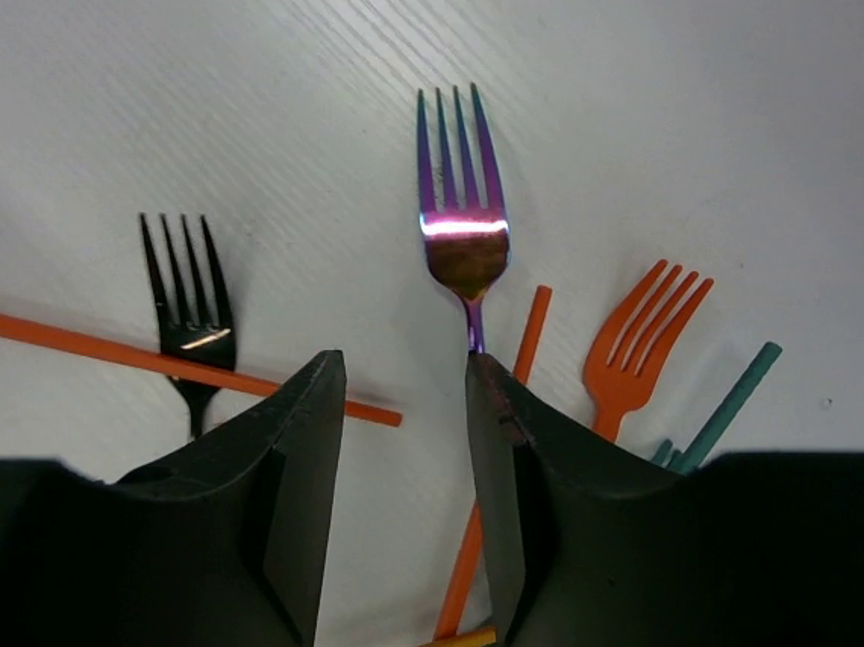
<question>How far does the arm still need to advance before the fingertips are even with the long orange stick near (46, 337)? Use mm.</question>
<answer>22</answer>
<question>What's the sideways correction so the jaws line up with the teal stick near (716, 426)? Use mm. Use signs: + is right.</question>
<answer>99</answer>
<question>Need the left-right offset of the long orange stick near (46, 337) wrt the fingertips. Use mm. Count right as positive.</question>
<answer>-109</answer>
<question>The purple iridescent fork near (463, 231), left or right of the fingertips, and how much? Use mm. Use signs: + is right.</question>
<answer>17</answer>
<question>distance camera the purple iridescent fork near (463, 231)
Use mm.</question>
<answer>176</answer>
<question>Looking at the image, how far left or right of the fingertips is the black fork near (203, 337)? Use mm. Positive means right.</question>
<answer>-61</answer>
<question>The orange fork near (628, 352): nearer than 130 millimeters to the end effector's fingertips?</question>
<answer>yep</answer>
